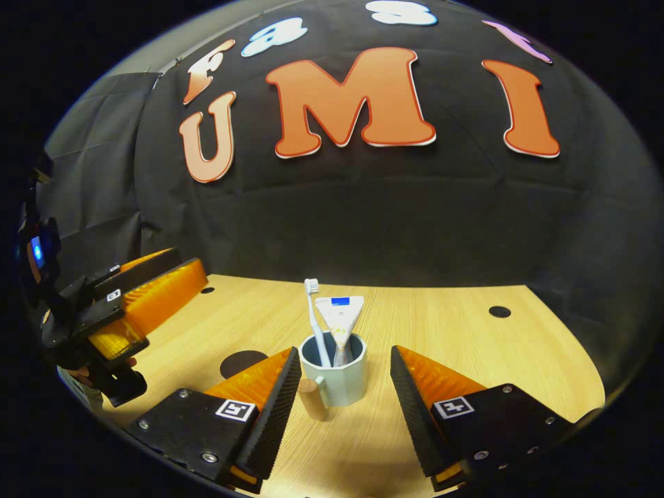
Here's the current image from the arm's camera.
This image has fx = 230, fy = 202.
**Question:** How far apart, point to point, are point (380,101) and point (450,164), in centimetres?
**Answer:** About 23.3 cm.

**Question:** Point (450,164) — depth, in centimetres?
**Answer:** Point (450,164) sits about 41.4 cm away.

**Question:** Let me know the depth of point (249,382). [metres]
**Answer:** Point (249,382) sits about 0.091 m away.

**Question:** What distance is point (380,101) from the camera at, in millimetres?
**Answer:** About 395 mm.

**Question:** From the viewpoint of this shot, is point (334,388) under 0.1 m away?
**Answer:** no

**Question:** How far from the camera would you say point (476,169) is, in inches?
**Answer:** It's 15.5 in away.

